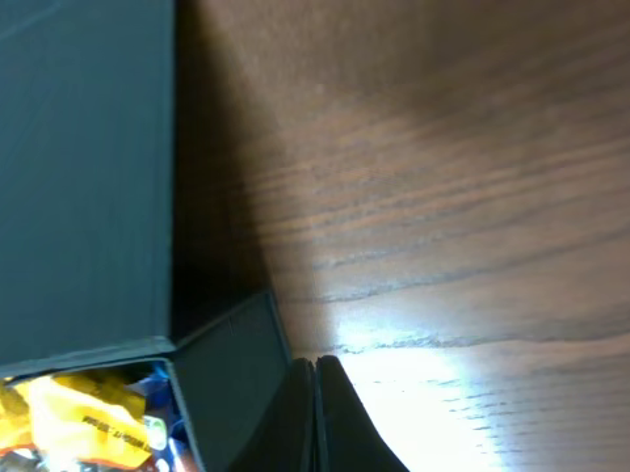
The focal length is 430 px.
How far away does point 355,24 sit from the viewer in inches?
7.06

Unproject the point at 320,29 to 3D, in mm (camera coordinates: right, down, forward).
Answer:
(3, -90, 183)

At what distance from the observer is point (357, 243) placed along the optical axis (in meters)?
0.193

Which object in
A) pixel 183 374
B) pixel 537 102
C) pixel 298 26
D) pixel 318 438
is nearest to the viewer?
pixel 318 438

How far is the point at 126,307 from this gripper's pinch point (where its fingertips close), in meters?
0.081

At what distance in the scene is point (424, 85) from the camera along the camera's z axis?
0.576 feet

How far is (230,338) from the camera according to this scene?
16.7 cm

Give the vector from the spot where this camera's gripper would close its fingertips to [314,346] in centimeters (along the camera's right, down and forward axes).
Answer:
(0.1, 1.9, 11.2)

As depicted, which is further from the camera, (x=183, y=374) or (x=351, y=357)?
(x=351, y=357)

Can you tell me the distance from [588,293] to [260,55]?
0.172 m

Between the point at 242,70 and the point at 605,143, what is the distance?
6.05 inches

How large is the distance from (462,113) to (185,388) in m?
0.147

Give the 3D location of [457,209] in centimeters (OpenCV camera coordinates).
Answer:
(6.0, -1.1, 17.9)

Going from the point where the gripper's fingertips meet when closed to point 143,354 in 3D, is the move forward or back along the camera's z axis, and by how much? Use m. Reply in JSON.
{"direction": "forward", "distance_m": 0.043}

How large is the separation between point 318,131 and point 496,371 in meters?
0.131

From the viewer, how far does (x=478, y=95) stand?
0.559 ft

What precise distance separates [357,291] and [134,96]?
5.08 inches

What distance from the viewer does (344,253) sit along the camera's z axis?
19.5cm

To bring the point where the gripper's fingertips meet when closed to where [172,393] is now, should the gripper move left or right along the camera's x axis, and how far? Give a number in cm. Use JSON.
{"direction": "left", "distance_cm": 5.0}

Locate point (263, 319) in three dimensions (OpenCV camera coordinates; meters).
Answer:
(-0.024, 0.038, 0.196)

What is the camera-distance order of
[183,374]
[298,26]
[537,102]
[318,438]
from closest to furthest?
[318,438] → [183,374] → [537,102] → [298,26]

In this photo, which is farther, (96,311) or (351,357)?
(351,357)

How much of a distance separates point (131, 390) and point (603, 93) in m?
0.209

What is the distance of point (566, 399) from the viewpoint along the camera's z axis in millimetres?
178

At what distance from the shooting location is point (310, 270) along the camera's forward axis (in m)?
0.201

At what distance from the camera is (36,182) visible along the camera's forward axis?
18.3 centimetres

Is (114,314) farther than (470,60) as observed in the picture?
No
